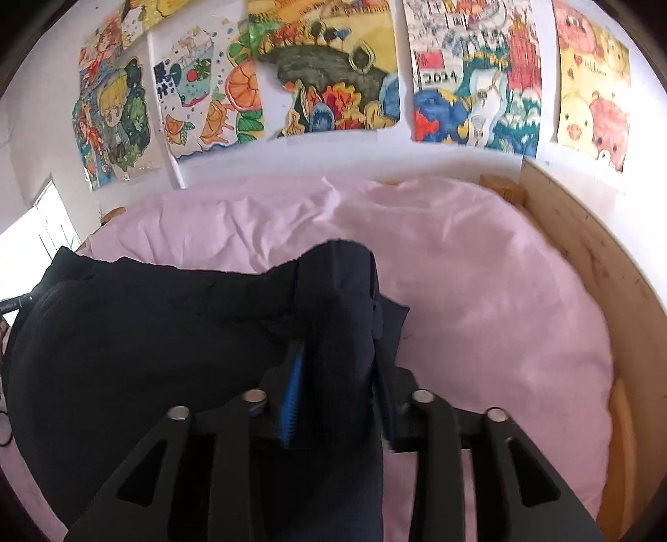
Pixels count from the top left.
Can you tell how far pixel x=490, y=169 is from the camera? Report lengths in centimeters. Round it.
About 40 cm from the camera.
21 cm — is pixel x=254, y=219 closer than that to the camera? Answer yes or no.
no
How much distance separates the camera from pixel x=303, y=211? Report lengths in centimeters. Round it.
37 cm, roughly.
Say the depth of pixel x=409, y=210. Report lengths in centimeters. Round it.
Roughly 30 cm from the viewpoint.
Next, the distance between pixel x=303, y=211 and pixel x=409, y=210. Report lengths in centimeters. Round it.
About 15 cm, straight-line.
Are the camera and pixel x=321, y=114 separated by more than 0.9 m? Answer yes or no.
no
